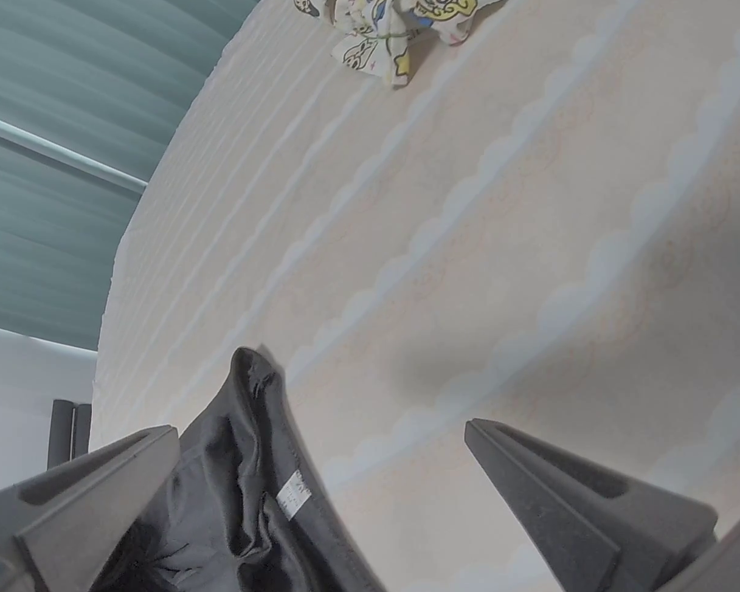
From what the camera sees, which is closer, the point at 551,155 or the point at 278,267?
the point at 551,155

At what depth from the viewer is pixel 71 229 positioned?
4.050 ft

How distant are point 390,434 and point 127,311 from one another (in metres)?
0.79

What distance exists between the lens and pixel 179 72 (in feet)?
3.38

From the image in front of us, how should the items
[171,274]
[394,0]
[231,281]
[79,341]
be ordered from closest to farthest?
[394,0] < [231,281] < [171,274] < [79,341]

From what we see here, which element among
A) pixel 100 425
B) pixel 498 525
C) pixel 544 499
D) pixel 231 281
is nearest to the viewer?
pixel 544 499

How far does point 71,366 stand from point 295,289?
2664 mm

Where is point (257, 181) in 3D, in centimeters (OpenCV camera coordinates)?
(-12.5, -13.0, 32.7)

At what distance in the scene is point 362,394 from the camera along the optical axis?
0.17 meters

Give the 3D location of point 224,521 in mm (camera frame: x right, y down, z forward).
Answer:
(-90, 154, 171)

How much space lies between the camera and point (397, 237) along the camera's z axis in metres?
0.19

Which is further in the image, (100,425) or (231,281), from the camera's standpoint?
(100,425)

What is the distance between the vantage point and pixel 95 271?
4.873 feet

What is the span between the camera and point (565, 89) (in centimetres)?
13.6

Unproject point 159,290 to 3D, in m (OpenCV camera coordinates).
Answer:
(-0.380, -0.006, 0.492)

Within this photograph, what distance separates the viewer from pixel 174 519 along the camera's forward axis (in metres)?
0.23

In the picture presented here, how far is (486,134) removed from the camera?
0.532ft

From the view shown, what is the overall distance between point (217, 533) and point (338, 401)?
151mm

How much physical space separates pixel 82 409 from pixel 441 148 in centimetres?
262.2

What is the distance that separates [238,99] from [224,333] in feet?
1.52

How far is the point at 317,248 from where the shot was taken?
230 millimetres

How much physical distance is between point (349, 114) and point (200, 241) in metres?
0.28

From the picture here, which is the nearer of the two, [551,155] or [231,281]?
[551,155]
